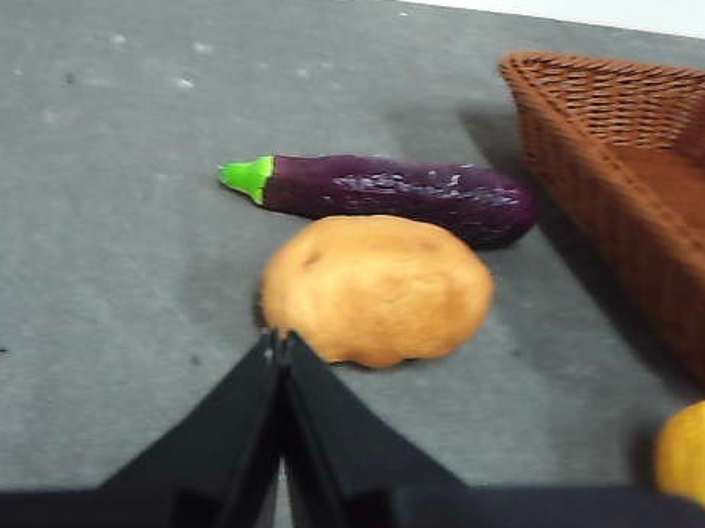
What would a ruler say the potato is, lengthwise? In inches, please. Format: JSON
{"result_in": 3.7}
Jaw opening for the potato? In inches, please. Format: JSON
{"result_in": 2.4}
Find the real distance, not the image one, between the eggplant near (393, 186) and the basket near (653, 214). In inches, please. Format: JSON
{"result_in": 4.7}
From where this photo was taken, how far away is the eggplant? In inches, please. Format: JSON
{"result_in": 14.3}
